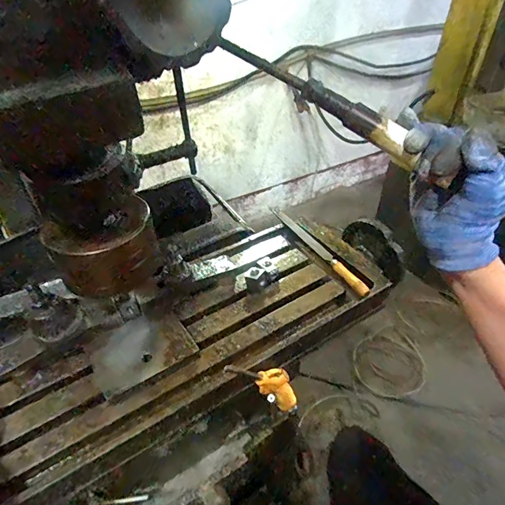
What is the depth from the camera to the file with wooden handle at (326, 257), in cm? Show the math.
Edge pixels: (277, 209), (366, 296)
Physical size parallel to the image plane ≈ 22.8 cm
Apparent size = √((366 − 277)² + (296 − 209)²) = 124 px
Focal length ≈ 380 px
Depth = focal length × physical size / apparent size = 380 × 22.8 / 124 = 69.9 cm
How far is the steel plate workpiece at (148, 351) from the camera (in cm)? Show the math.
Edge pixels: (92, 381), (188, 332)
Physical size parallel to the image plane ≈ 15.0 cm
Apparent size = √((188 − 92)² + (381 − 332)²) = 108 px
Depth = focal length × physical size / apparent size = 380 × 15.0 / 108 = 52.8 cm
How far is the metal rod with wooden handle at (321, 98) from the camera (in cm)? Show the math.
Edge pixels: (222, 38), (417, 167)
Physical size parallel to the image plane ≈ 22.6 cm
Apparent size = √((417 − 222)² + (167 − 38)²) = 234 px
Depth = focal length × physical size / apparent size = 380 × 22.6 / 234 = 36.7 cm
